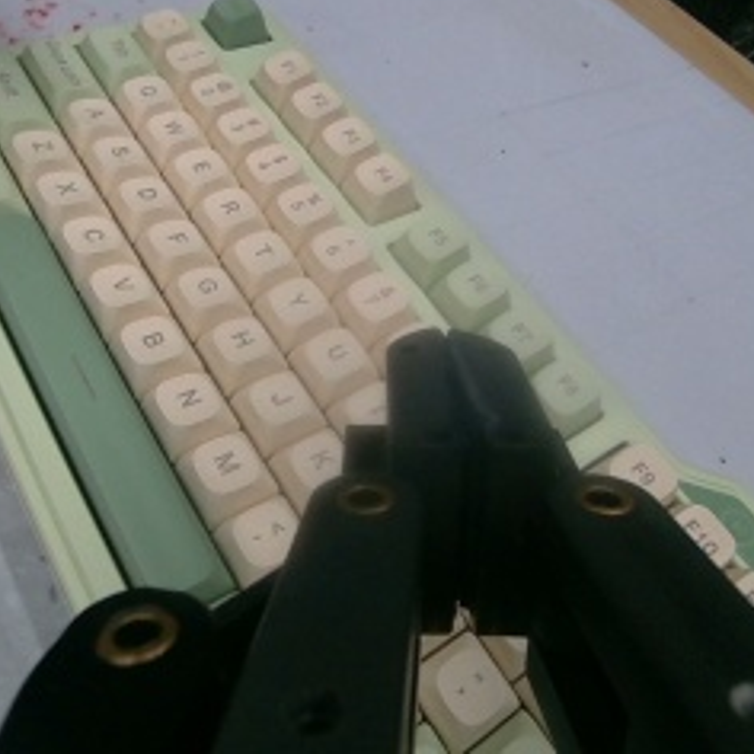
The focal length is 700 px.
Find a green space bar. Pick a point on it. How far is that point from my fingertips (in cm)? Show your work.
Where the fingertips would meet: pixel (443, 410), depth ~ 11.2 cm
Green space bar: pixel (142, 506), depth ~ 14.6 cm
Forward = object depth - fingertip depth = 14.6 - 11.2 = 3.4 cm
Right of the fingertips ~ -6.0 cm
Down from the fingertips ~ 2.2 cm
Total distance = sqrt(forward**2 + right**2 + down**2) = sqrt(3.4**2 + (-6.0)**2 + 2.2**2) = 7.2 cm
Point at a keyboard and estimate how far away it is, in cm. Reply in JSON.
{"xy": [190, 241], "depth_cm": 18.8}
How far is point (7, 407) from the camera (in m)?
0.16
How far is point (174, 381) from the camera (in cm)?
16.2
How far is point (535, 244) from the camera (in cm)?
26.9
